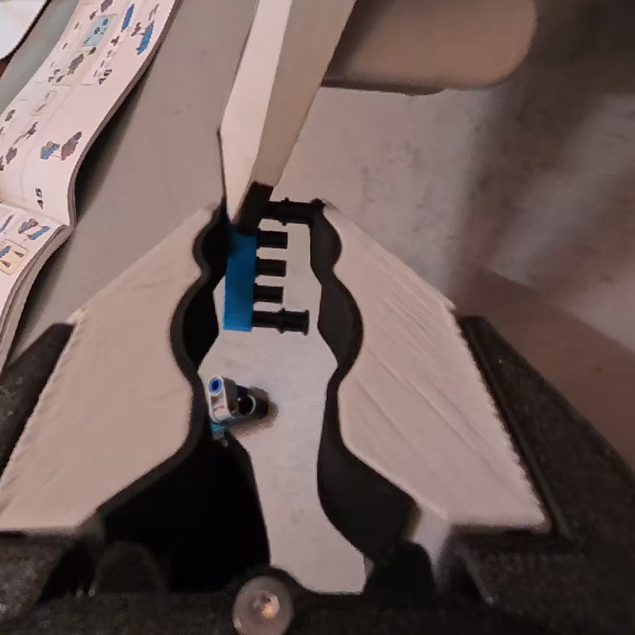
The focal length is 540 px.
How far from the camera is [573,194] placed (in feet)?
0.530

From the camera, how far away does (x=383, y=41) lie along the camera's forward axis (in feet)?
0.352

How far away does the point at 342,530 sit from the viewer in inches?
3.20

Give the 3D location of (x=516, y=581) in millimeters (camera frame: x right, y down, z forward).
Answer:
(21, 27, 63)

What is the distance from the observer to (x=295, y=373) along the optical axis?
7.63 inches

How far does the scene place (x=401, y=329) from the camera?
94 millimetres

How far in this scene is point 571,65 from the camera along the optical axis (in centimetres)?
17.1

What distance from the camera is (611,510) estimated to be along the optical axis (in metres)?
0.071

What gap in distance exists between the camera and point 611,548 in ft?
0.220

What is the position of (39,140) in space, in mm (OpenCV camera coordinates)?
(-172, -111, 308)

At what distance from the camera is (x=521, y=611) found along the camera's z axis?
0.061 m

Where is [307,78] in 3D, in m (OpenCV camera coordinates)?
(-0.002, -0.048, 0.103)
